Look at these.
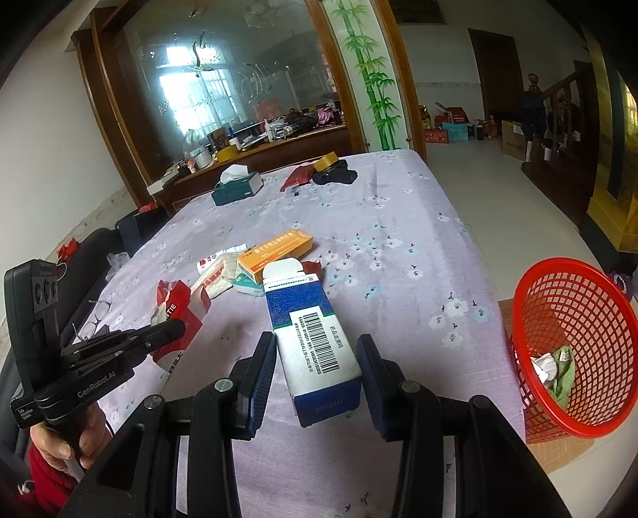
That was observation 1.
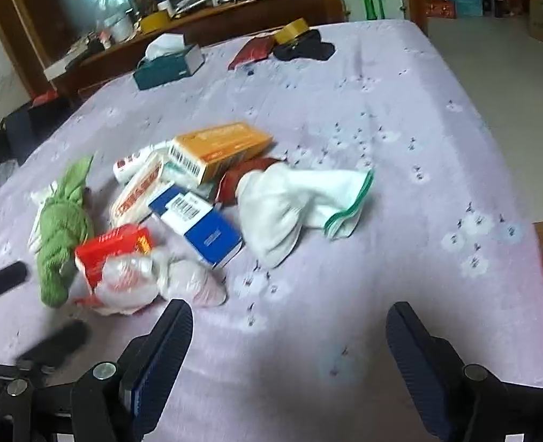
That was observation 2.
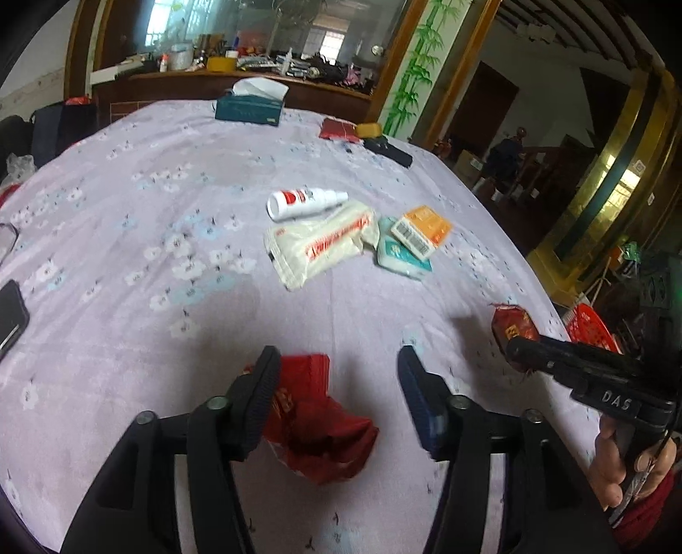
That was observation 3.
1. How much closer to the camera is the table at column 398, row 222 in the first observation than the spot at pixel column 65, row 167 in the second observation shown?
146mm
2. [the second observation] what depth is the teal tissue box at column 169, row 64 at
approximately 622mm
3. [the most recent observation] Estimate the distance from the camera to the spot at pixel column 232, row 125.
approximately 423mm
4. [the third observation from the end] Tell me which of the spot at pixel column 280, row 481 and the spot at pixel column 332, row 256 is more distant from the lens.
the spot at pixel column 332, row 256
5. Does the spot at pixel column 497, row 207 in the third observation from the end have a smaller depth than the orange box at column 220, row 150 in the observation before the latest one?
no
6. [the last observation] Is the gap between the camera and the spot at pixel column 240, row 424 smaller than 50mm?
no
